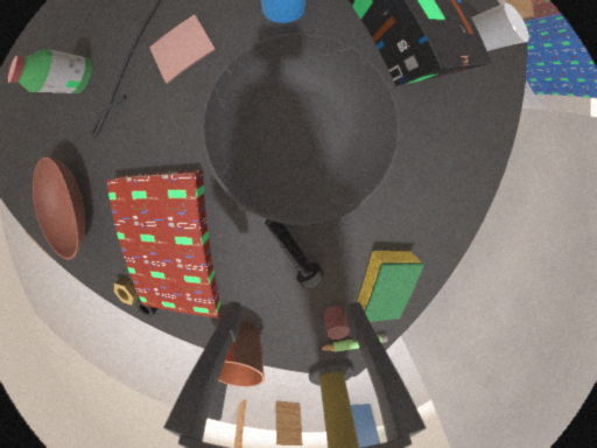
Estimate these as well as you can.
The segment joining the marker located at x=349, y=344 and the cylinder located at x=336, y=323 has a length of 92 mm.
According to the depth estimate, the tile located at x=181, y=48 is 139 mm from the camera.
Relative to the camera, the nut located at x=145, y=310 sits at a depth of 254 mm.
